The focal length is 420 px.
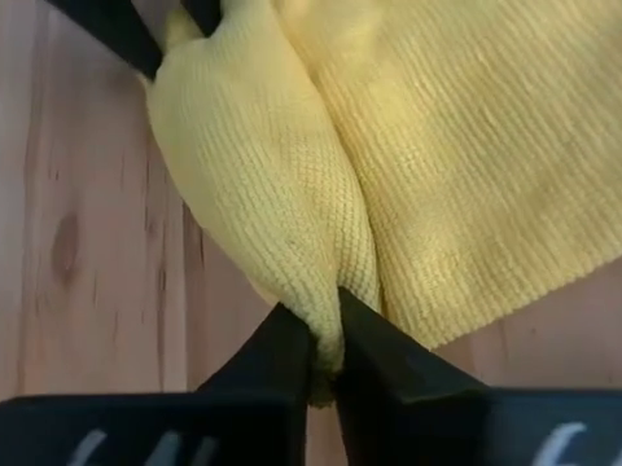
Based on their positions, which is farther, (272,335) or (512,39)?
(512,39)

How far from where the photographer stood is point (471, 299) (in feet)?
0.349

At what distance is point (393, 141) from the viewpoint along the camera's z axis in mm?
121

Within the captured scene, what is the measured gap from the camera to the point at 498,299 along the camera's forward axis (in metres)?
0.104

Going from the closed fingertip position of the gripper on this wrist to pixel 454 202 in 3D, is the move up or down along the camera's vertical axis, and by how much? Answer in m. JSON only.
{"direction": "up", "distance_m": 0.027}

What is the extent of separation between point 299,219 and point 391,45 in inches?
2.48

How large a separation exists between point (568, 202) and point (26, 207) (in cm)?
21.2

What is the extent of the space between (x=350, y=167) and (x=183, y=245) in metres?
0.065

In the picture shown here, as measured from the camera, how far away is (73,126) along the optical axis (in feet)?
0.601

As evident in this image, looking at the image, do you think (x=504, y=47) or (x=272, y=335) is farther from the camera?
(x=504, y=47)

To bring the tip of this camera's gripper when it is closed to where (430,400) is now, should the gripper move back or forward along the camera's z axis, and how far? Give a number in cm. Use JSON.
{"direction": "back", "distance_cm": 6.1}

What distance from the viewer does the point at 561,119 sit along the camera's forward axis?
0.353ft

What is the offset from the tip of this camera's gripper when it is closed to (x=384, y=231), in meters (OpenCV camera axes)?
(0.018, -0.020, 0.006)

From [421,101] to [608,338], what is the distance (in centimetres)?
7.3

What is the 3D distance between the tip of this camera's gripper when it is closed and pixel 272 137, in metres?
0.048

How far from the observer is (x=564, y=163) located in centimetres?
10.5

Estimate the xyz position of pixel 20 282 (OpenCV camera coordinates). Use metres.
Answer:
(-0.133, 0.023, 0.180)

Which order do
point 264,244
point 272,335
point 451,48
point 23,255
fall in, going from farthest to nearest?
1. point 23,255
2. point 451,48
3. point 264,244
4. point 272,335

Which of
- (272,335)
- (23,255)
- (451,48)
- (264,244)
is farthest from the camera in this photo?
(23,255)

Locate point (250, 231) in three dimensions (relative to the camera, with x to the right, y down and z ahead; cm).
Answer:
(-1.5, 0.0, 10.2)

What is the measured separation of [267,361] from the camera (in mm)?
66

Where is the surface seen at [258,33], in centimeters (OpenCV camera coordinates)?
(-1.7, -6.3, 13.1)

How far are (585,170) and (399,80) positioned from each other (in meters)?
0.053

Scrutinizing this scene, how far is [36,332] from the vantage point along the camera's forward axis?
6.67 inches

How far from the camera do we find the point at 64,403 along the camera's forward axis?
3.3 centimetres

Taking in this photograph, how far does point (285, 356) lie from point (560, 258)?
71 millimetres
